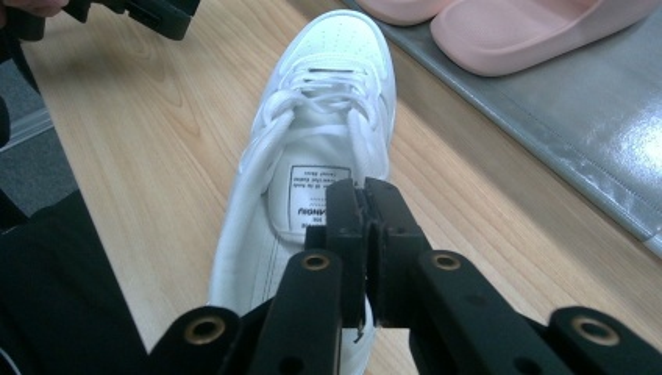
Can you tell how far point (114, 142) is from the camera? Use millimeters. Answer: 283 millimeters.
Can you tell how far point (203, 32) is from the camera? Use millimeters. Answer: 344 millimeters.
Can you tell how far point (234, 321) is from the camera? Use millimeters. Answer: 57 millimeters.
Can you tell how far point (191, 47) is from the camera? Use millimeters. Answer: 333 millimeters.
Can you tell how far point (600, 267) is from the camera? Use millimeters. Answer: 223 millimeters.
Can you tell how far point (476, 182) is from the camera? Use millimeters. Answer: 255 millimeters.
